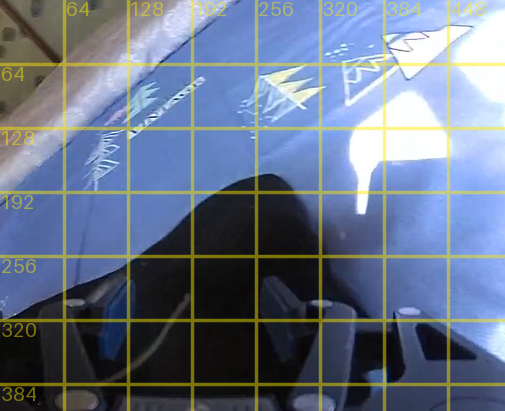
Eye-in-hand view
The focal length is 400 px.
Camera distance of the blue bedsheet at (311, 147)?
Estimated at 31.2 cm.

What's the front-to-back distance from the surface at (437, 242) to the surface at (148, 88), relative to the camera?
Roughly 54.3 cm.

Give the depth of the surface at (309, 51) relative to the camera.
I'd estimate 43.4 cm.

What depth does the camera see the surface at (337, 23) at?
The surface at (337, 23) sits about 44.1 cm away.

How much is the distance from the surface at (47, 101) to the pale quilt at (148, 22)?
Around 47.2 cm, point to point.

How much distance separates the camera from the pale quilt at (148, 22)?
It's 81.8 cm away.

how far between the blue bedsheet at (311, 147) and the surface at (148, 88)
It's about 52.0 cm.

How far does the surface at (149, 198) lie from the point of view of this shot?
It's roughly 42.1 cm from the lens.

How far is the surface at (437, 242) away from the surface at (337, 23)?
34.5 cm or so.

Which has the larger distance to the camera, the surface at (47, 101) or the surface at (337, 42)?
The surface at (47, 101), I'd say.

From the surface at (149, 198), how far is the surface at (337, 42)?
26.8 cm or so.

